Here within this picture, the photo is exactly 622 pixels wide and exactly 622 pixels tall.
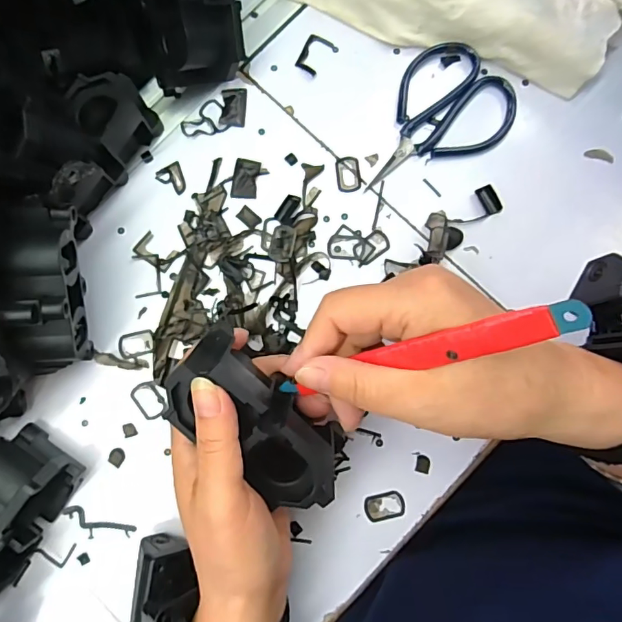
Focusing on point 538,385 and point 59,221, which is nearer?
point 538,385

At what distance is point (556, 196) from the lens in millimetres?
332

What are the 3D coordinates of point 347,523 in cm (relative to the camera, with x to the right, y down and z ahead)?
(2.2, 13.5, 31.0)

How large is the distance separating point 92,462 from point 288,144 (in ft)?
0.82

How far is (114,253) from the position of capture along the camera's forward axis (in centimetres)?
31.5

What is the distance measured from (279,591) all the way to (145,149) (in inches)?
11.26

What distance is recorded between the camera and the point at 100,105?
290 mm

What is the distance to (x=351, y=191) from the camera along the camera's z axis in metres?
0.33

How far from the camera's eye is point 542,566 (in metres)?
0.24

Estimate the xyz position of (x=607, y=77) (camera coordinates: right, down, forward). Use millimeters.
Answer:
(205, -163, 339)

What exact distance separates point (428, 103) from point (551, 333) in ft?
0.70

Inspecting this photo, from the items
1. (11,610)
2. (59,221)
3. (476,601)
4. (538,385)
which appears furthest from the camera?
(11,610)

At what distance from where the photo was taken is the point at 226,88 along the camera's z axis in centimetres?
32.7

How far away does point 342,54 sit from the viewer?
33.3 centimetres

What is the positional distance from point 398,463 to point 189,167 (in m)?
0.24

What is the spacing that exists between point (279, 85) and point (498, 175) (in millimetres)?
163

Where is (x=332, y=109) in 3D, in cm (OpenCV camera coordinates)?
(1.4, -14.2, 33.0)

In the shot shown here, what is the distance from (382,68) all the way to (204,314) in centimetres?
21.1

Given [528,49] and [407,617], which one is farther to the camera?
[528,49]

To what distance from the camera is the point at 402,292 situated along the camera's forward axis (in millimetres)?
202

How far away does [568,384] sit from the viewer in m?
0.22

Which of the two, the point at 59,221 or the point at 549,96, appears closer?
the point at 59,221

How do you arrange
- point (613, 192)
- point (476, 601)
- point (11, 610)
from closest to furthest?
point (476, 601) → point (11, 610) → point (613, 192)
